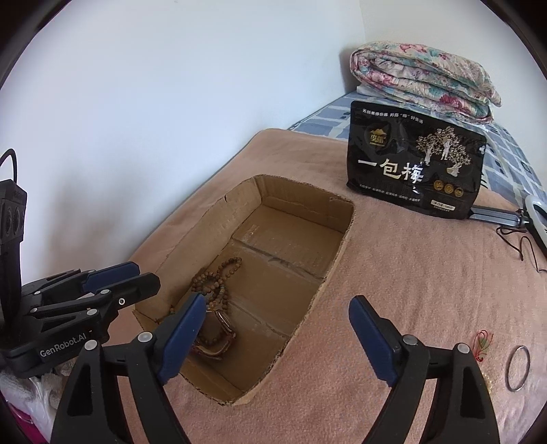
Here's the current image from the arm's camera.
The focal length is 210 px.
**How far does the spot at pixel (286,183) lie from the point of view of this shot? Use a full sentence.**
From where the picture was taken, the spot at pixel (286,183) is about 290 mm away.

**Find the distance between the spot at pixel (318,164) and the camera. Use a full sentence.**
From where the picture was taken, the spot at pixel (318,164) is about 407 mm away.

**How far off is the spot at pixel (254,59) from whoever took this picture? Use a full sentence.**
The estimated depth of the spot at pixel (254,59) from the camera is 397 mm.

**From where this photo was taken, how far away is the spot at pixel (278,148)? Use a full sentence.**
Seen from the camera, the spot at pixel (278,148) lies at a depth of 471 mm.

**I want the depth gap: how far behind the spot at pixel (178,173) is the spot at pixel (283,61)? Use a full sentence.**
Behind the spot at pixel (178,173), at a greater camera distance, sits the spot at pixel (283,61), by 75 mm.

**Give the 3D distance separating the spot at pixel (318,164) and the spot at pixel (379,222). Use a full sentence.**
Between the spot at pixel (318,164) and the spot at pixel (379,222), the distance is 187 mm.

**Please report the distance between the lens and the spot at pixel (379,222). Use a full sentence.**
From where the picture was taken, the spot at pixel (379,222) is about 289 mm away.

